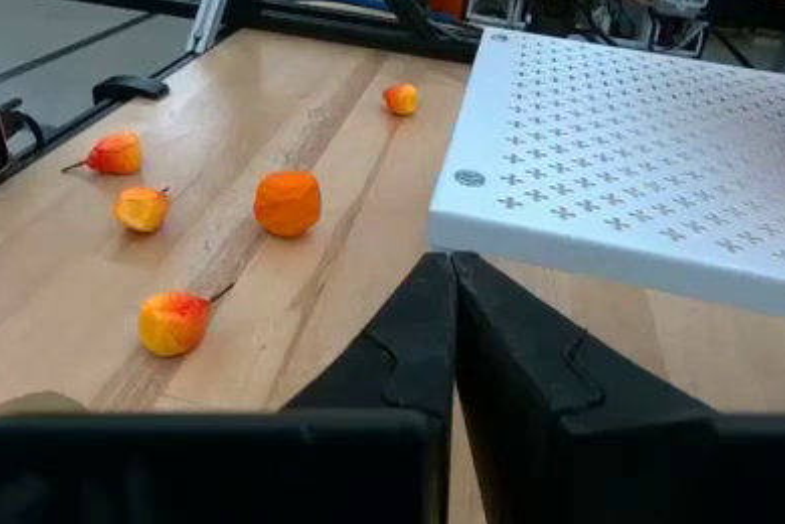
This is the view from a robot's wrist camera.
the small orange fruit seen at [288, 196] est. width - 40 mm
